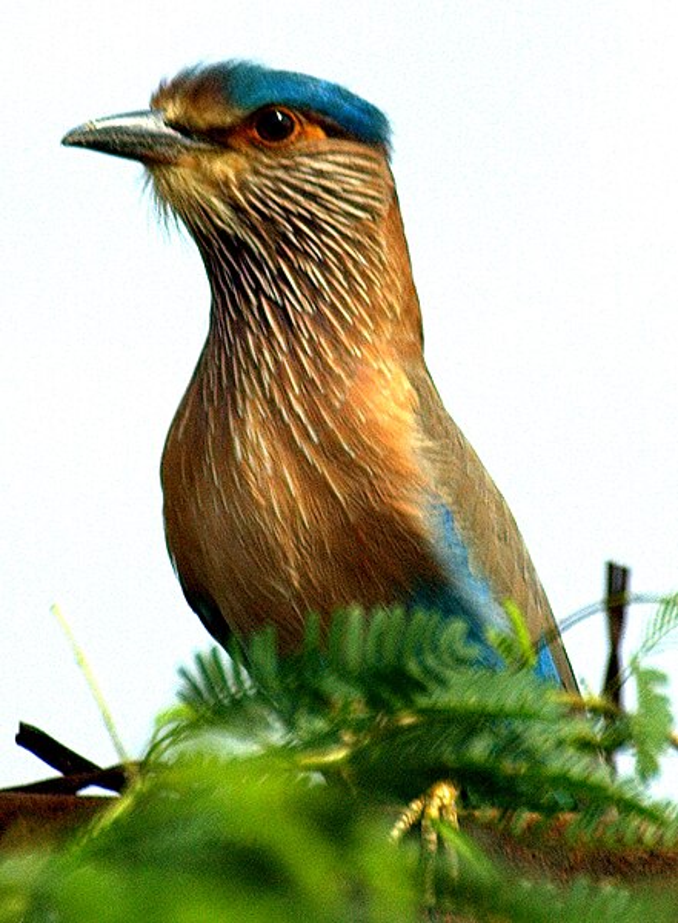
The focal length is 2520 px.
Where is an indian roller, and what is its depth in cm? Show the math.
Location: (312, 376)
Opposite edges: (216, 66), (488, 662)
Span in pixels = √((488 - 216)² + (662 - 66)²) = 655 px
Actual span ≈ 17.0 cm
Depth = focal length × actual span / span in pixels = 2520 × 17.0 / 655 = 65.4 cm
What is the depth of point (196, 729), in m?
0.36
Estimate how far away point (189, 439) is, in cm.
64.7
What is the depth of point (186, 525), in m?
0.63
